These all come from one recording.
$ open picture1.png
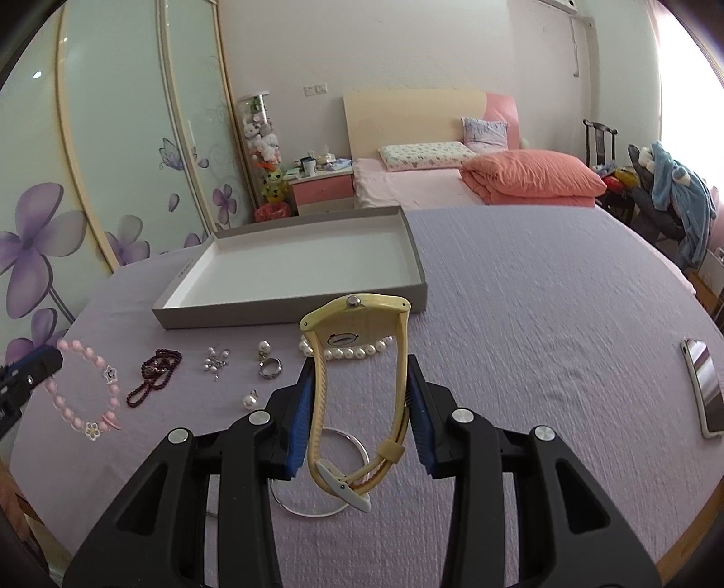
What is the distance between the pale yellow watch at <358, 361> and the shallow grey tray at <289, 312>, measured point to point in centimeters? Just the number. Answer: 8.6
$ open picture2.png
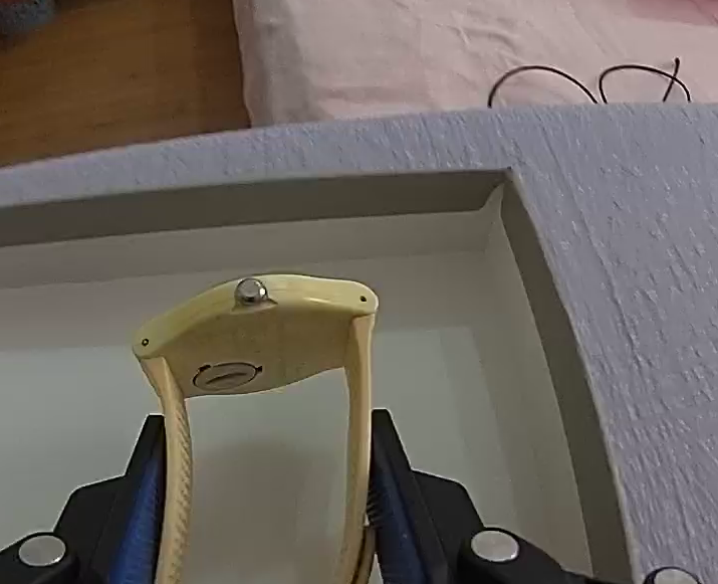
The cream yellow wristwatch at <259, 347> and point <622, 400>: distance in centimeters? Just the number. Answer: 10.0
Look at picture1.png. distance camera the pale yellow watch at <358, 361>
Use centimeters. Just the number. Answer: 23.7
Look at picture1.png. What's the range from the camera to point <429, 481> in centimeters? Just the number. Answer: 14.8
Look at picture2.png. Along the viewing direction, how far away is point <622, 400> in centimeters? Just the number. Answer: 15.7
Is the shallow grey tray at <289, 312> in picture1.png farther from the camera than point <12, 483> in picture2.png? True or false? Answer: True
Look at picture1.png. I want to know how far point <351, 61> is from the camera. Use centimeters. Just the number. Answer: 159.7
